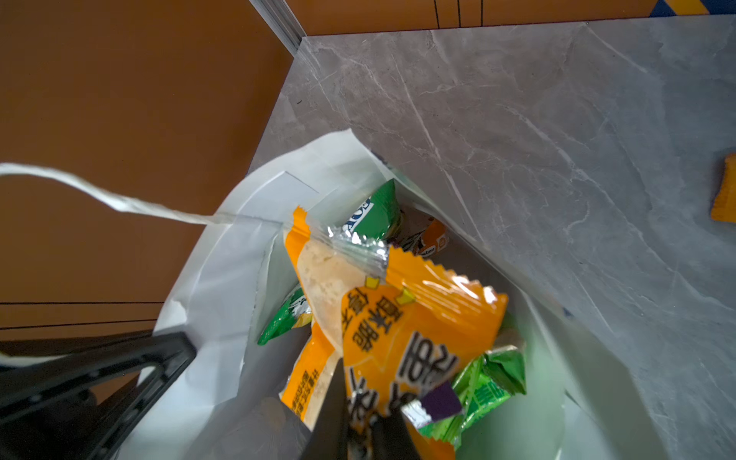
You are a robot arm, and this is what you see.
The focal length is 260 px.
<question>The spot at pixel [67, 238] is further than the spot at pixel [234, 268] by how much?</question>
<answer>Roughly 9.9 inches.</answer>
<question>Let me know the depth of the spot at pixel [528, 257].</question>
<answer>12.1 inches or so.</answer>
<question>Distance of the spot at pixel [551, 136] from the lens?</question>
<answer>13.0 inches or so.</answer>
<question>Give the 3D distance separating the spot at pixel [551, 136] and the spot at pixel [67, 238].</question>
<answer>It's about 27.7 inches.</answer>
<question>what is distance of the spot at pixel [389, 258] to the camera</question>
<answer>3.4 inches.</answer>
